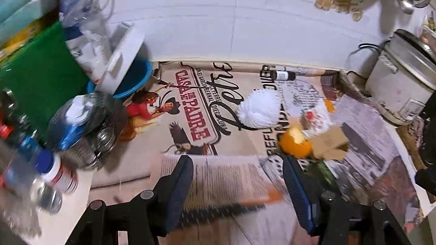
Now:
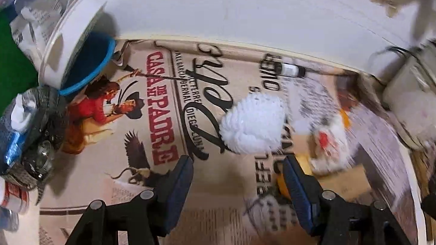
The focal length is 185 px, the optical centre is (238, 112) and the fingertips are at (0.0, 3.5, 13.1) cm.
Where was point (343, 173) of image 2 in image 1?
[326, 133]
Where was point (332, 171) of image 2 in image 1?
[318, 135]
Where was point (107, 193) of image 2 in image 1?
[157, 164]
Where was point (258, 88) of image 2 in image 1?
[260, 89]
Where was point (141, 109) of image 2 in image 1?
[178, 108]
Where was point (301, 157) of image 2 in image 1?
[295, 129]
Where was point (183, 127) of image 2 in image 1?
[211, 116]
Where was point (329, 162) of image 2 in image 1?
[315, 129]
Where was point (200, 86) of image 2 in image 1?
[218, 91]
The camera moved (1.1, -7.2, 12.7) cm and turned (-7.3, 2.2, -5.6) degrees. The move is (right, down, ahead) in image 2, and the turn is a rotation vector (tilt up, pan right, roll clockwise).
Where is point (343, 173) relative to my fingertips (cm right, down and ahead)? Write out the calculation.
Match in image 1: (326, 133)
Lens distortion: too large to triangulate
Depth by eye ≈ 21.5 cm
Right of the camera ≈ 14.5 cm
Down from the camera ≈ 8.3 cm
Offset = (right, down, depth) - fingertips = (14.5, 8.3, 21.5) - (0.0, 3.5, 13.1) = (14.5, 4.8, 8.4) cm
Between the fingers? no
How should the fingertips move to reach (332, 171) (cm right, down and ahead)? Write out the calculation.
Match in image 1: (318, 135)
Lens distortion: too large to triangulate
Depth by eye ≈ 24.6 cm
Right of the camera ≈ 14.3 cm
Down from the camera ≈ 9.0 cm
Offset = (right, down, depth) - fingertips = (14.3, 9.0, 24.6) - (0.0, 3.5, 13.1) = (14.3, 5.5, 11.5) cm
Between the fingers? no
